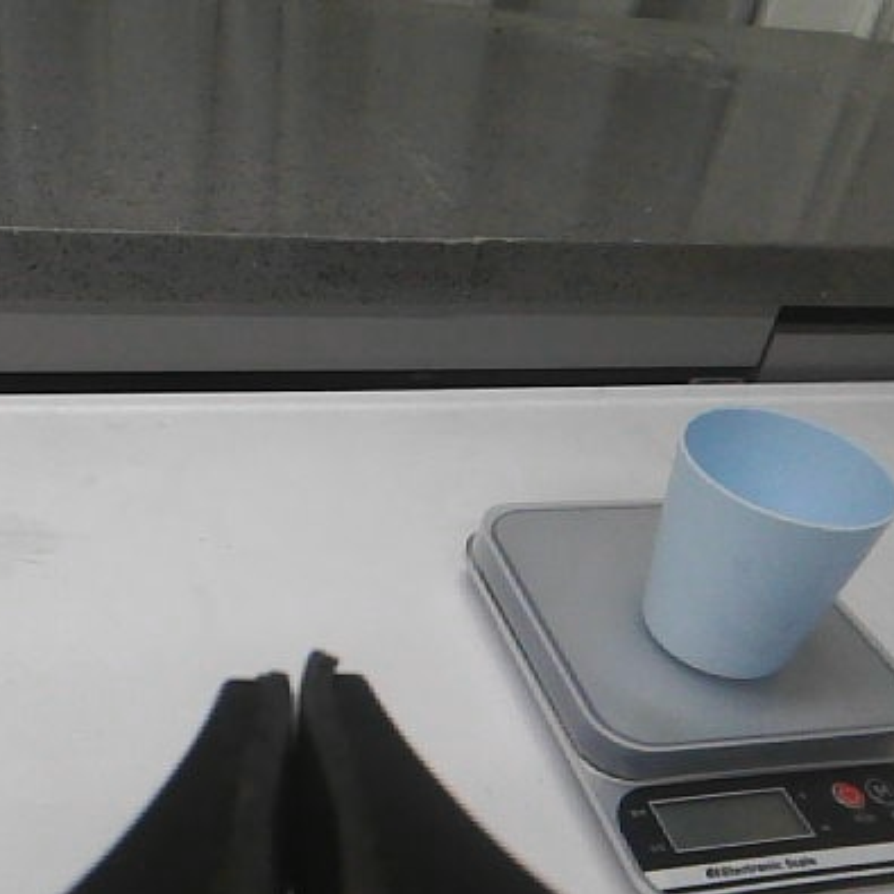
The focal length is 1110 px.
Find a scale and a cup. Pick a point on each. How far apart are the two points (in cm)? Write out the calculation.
Scale: at (791, 791), depth ~ 40.5 cm
Cup: at (800, 480), depth ~ 43.1 cm
Offset across the image ~ 11.4 cm
Depth offset = 43.1 - 40.5 = 2.6 cm
Straight-line distance = sqrt(offset across the image**2 + depth offset**2) = sqrt(11.4**2 + 2.6**2) = 11.7 cm
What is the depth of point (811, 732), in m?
0.411
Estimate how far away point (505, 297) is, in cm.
62.7
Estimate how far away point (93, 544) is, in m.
0.510
